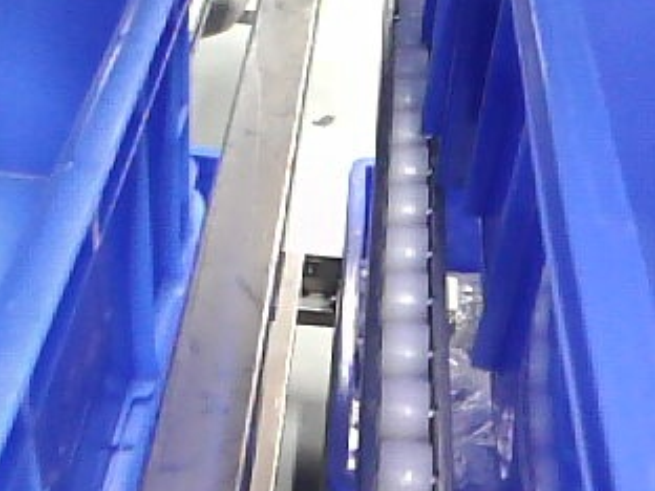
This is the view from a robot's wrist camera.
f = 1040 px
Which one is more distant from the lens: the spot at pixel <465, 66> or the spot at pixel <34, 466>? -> the spot at pixel <465, 66>
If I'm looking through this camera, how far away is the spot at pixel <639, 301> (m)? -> approximately 0.256 m
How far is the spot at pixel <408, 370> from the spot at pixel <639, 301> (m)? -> approximately 0.226 m
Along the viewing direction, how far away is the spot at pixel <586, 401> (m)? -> approximately 0.236 m
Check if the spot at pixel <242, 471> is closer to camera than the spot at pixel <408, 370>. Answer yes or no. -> yes
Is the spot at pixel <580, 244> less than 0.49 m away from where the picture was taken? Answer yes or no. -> yes
